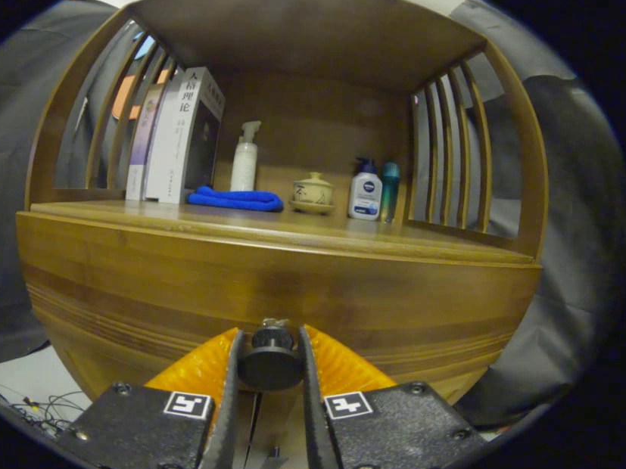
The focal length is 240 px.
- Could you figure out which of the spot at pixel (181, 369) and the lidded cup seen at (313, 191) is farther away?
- The lidded cup seen at (313, 191).
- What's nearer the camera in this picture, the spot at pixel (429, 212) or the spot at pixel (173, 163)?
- The spot at pixel (173, 163).
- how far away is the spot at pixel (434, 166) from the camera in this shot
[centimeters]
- About 40.0 centimetres.
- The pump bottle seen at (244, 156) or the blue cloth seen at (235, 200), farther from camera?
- The pump bottle.
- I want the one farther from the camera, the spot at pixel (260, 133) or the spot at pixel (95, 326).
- The spot at pixel (260, 133).
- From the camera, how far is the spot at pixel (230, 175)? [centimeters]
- About 46.4 centimetres.
